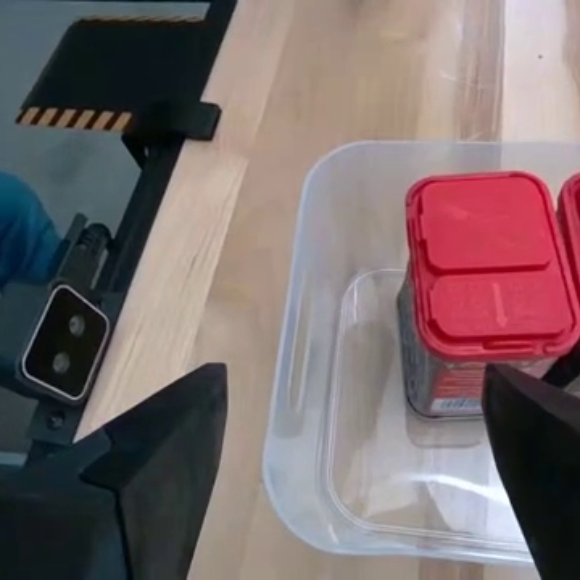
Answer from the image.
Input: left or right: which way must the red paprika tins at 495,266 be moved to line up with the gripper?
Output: Left
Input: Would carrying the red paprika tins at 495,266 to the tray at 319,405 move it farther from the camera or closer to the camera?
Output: Farther
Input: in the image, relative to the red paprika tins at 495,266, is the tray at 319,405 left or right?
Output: Left
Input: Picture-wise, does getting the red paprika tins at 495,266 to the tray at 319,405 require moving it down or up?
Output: Down
